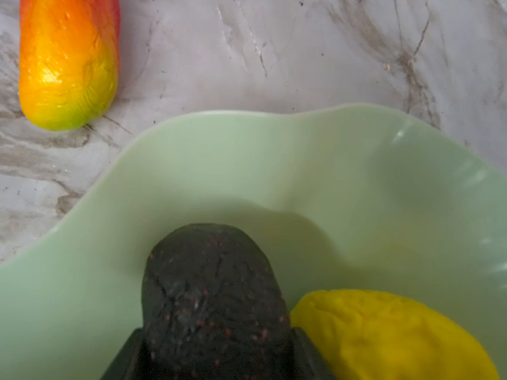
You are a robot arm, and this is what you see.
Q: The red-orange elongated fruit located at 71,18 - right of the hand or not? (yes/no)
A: no
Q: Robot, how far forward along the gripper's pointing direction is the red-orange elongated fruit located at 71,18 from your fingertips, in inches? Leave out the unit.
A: 2.7
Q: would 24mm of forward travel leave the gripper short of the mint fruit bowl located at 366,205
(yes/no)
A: yes
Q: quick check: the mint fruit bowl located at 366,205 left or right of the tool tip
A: right
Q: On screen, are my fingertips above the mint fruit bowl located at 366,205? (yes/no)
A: no
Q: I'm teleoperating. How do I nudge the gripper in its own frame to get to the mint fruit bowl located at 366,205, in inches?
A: right by 2.4, up by 1.0 and forward by 1.5
